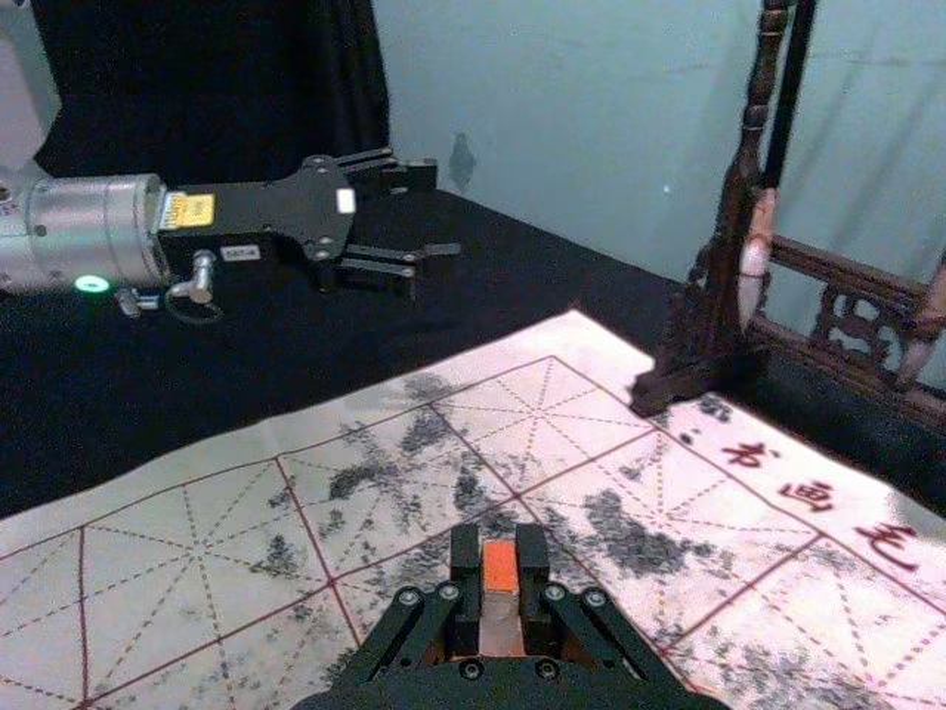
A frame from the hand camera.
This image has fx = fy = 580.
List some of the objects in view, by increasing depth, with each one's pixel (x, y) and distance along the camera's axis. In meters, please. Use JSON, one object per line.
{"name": "white calligraphy practice cloth", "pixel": [246, 568], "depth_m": 0.269}
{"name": "dark wooden brush stand", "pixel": [704, 346], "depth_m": 0.340}
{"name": "black curtain", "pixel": [179, 90], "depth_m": 0.734}

